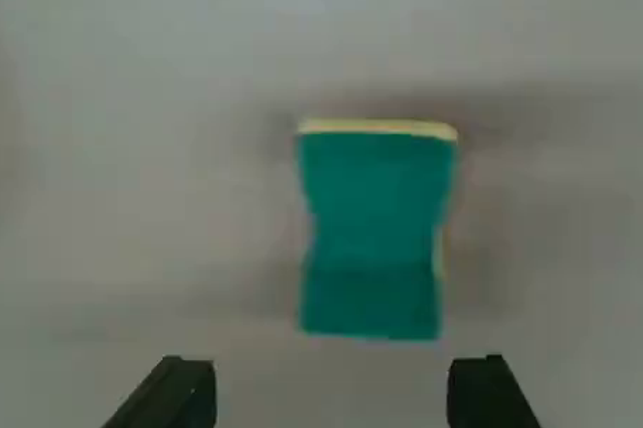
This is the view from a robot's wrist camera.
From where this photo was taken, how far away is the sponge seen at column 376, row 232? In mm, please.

251 mm

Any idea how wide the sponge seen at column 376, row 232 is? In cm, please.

5.8 cm

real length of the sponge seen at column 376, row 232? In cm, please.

10.2 cm

